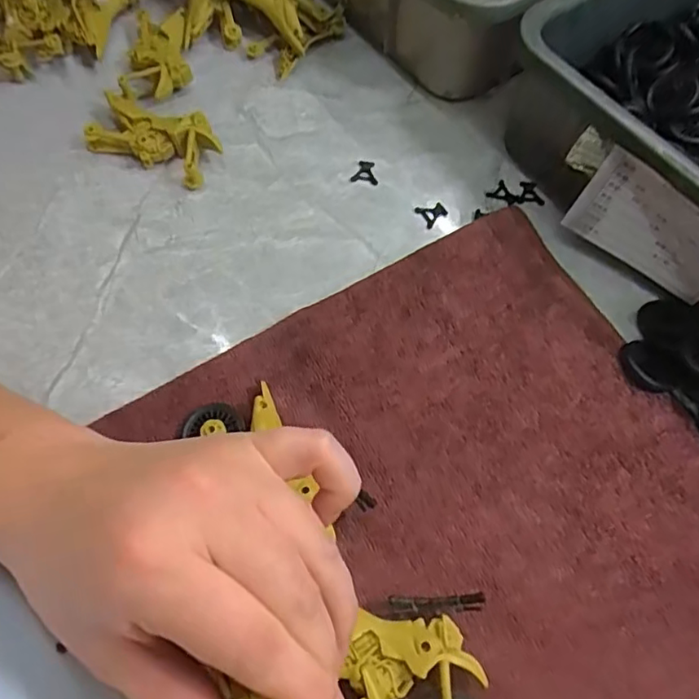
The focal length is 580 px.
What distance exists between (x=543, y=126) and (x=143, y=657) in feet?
1.382

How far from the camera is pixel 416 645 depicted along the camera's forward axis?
29.1 cm

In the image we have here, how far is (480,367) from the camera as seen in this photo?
38.1cm

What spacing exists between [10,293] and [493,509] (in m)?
0.344

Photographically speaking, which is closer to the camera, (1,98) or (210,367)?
(210,367)

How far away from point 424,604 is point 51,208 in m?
0.374

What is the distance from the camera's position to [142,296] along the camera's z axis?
1.320 ft

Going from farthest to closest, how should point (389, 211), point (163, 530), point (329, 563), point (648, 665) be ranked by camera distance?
point (389, 211), point (648, 665), point (329, 563), point (163, 530)

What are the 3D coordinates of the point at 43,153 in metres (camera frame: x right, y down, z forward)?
(-0.245, -0.157, 0.467)

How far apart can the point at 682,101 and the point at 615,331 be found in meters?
0.217

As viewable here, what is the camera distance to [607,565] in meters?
0.332

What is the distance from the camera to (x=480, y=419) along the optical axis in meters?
0.365

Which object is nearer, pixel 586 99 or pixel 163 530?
pixel 163 530

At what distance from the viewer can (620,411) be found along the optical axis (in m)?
0.373

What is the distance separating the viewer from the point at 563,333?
15.53 inches

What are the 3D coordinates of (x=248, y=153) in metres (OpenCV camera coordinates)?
(-0.079, -0.154, 0.461)

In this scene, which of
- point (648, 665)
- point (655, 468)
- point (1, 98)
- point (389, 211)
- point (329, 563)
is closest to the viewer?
point (329, 563)

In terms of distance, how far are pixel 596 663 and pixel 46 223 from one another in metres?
0.452

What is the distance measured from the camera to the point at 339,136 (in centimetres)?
47.3

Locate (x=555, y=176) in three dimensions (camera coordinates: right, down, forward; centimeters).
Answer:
(15.3, -12.9, 43.5)

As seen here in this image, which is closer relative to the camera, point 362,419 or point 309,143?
point 362,419

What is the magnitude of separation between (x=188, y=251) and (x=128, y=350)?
86mm

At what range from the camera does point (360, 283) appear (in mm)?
405
